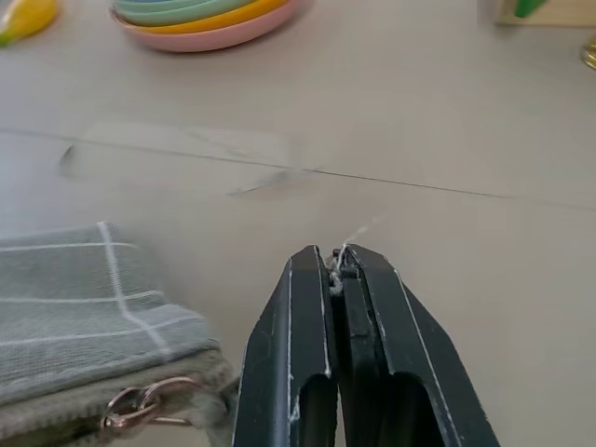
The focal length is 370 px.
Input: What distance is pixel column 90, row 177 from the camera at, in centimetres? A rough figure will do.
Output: 24 centimetres.
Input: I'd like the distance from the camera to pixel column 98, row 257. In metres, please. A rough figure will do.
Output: 0.16 metres.
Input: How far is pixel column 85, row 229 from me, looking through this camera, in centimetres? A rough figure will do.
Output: 19 centimetres.
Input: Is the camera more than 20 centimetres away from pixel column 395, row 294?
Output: No.
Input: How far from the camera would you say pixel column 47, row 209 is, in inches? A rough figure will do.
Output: 9 inches.
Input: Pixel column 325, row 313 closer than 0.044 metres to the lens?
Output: No.
